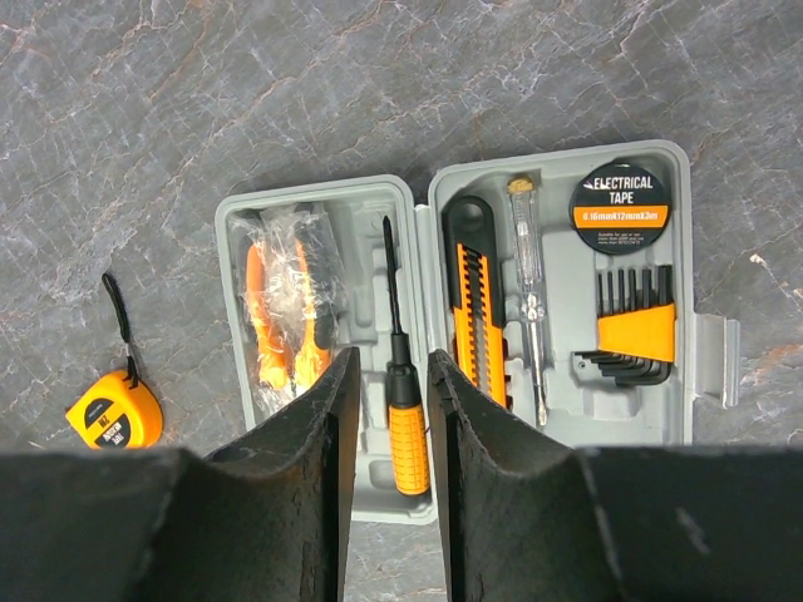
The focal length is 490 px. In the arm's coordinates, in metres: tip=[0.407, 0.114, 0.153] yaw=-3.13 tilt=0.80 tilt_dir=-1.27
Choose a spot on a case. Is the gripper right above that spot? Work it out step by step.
Case: at (592, 413)
Spot straight below the gripper: (455, 307)
Error right in the picture ≈ 0.070 m
Error up in the picture ≈ -0.055 m
Picture right, in the arm's axes = (cos(yaw), sin(yaw)) = (cos(-3.13), sin(-3.13)) = (-1.000, -0.012)
Picture up, in the arm's axes = (-sin(yaw), cos(yaw)) = (0.012, -1.000)
Move = error right × picture right + error up × picture up = 0.070 × (-1.000, -0.012) + (-0.055) × (0.012, -1.000) = (-0.071, 0.054) m
New position = tip + move = (0.407, 0.114) + (-0.071, 0.054) = (0.336, 0.168) m
Length of the move = √((-0.071)² + 0.054²) = 0.089 m
Lined up (within 0.02 m)? 0.089 ≥ 0.02, so no
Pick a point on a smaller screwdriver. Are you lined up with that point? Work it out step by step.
Smaller screwdriver: at (405, 408)
Spot straight below the gripper: (455, 307)
Error right in the picture ≈ -0.029 m
Error up in the picture ≈ -0.059 m
Picture right, in the arm's axes = (cos(yaw), sin(yaw)) = (cos(-3.13), sin(-3.13)) = (-1.000, -0.012)
Picture up, in the arm's axes = (-sin(yaw), cos(yaw)) = (0.012, -1.000)
Move = error right × picture right + error up × picture up = -0.029 × (-1.000, -0.012) + (-0.059) × (0.012, -1.000) = (0.028, 0.059) m
New position = tip + move = (0.407, 0.114) + (0.028, 0.059) = (0.435, 0.173) m
Length of the move = √(0.028² + 0.059²) = 0.065 m
Lined up (within 0.02 m)? 0.065 ≥ 0.02, so no
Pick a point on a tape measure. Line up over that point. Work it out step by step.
Tape measure: at (118, 414)
Spot straight below the gripper: (455, 307)
Error right in the picture ≈ -0.237 m
Error up in the picture ≈ -0.083 m
Picture right, in the arm's axes = (cos(yaw), sin(yaw)) = (cos(-3.13), sin(-3.13)) = (-1.000, -0.012)
Picture up, in the arm's axes = (-sin(yaw), cos(yaw)) = (0.012, -1.000)
Move = error right × picture right + error up × picture up = -0.237 × (-1.000, -0.012) + (-0.083) × (0.012, -1.000) = (0.236, 0.086) m
New position = tip + move = (0.407, 0.114) + (0.236, 0.086) = (0.643, 0.200) m
Length of the move = √(0.236² + 0.086²) = 0.251 m
Lined up already (within 0.02 m)? 0.251 ≥ 0.02, so no
